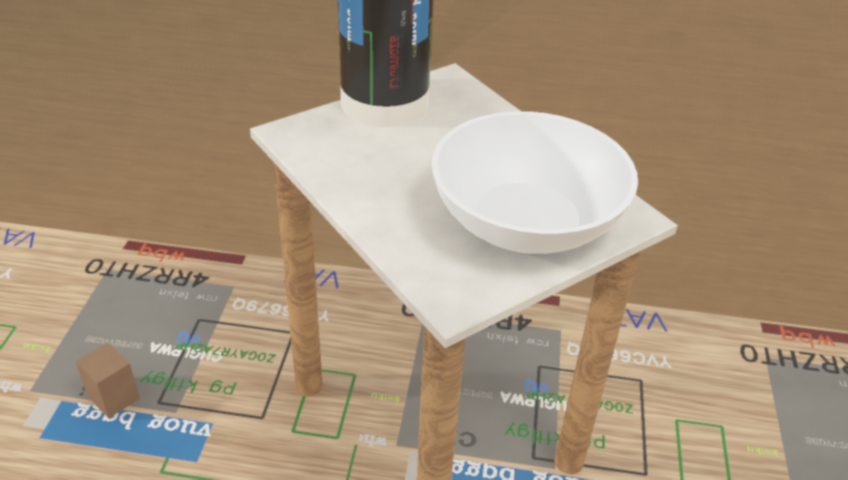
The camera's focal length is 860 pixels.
the block located at (108,379)/the bowl located at (533,180) closer to camera = The bowl.
the spot at (117,385) z distance from camera = 25.7 inches.
shallower of the spot at (167,5) and the spot at (582,387) = The spot at (582,387).
distant one of the spot at (62,111), the spot at (649,243) = The spot at (62,111).
the spot at (466,362) observed depth = 28.3 inches.
the spot at (582,387)–the block located at (108,379) distance = 13.8 inches.
estimated 3D distance, the spot at (466,362) to the bowl located at (533,180) = 10.2 inches.
